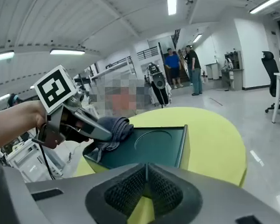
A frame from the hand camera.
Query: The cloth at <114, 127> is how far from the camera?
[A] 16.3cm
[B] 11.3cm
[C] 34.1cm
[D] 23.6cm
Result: D
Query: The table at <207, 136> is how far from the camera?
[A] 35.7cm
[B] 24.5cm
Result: B
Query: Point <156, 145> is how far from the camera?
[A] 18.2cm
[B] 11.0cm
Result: A
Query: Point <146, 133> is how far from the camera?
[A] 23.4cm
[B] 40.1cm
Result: A
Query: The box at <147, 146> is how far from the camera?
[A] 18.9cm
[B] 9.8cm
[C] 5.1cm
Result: A
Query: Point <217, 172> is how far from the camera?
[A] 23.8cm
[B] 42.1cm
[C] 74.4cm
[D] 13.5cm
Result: D
